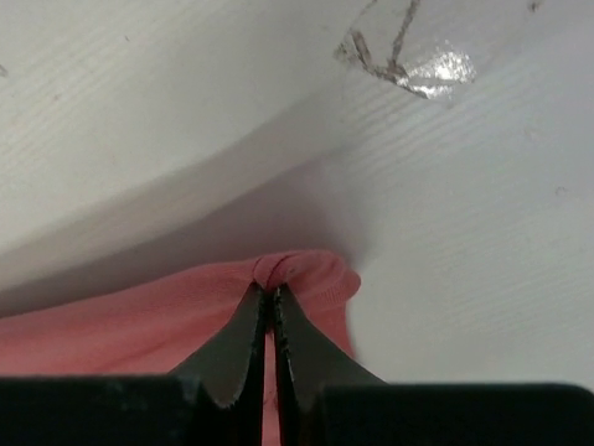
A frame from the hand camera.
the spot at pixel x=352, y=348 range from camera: 22.9cm
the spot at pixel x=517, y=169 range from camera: 17.7cm
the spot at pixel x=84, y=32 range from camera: 15.3cm
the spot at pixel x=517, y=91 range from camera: 16.2cm
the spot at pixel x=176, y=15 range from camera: 15.1cm
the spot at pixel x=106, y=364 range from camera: 21.7cm
